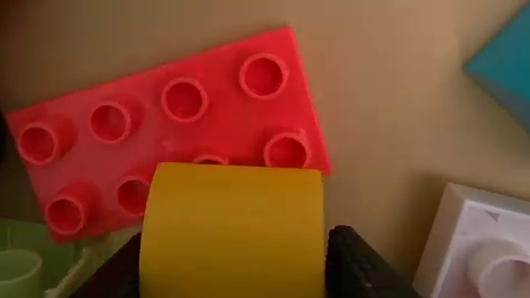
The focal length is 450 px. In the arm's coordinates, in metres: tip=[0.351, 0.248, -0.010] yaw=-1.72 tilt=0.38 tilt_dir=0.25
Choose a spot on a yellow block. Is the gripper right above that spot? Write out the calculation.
Yellow block: at (233, 243)
Going straight down, the gripper lands at: (243, 255)
Offset right in the image ~ 0.000 m
Offset up in the image ~ 0.010 m
Image right, in the arm's axes = (cos(yaw), sin(yaw)) = (cos(-1.72), sin(-1.72)) = (-0.149, -0.989)
Image up, in the arm's axes = (-sin(yaw), cos(yaw)) = (0.989, -0.149)
Move = offset right * image right + offset up * image up = 0.000 * (-0.149, -0.989) + 0.010 * (0.989, -0.149) = (0.010, -0.001) m
Target = tip + move = (0.351, 0.248) + (0.010, -0.001) = (0.361, 0.247) m
Distance to move = sqrt(0.010**2 + (-0.001)**2) = 0.010 m
Lined up (within 0.02 m)? 0.010 < 0.02, so yes
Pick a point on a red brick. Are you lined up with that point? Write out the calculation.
Red brick: at (183, 98)
Going straight down, the gripper lands at: (243, 255)
Offset right in the image ~ -0.012 m
Offset up in the image ~ 0.034 m
Image right, in the arm's axes = (cos(yaw), sin(yaw)) = (cos(-1.72), sin(-1.72)) = (-0.149, -0.989)
Image up, in the arm's axes = (-sin(yaw), cos(yaw)) = (0.989, -0.149)
Move = offset right * image right + offset up * image up = -0.012 * (-0.149, -0.989) + 0.034 * (0.989, -0.149) = (0.035, 0.007) m
Target = tip + move = (0.351, 0.248) + (0.035, 0.007) = (0.386, 0.255) m
Distance to move = sqrt(0.035**2 + 0.007**2) = 0.036 m
Lined up (within 0.02 m)? 0.036 >= 0.02, so no
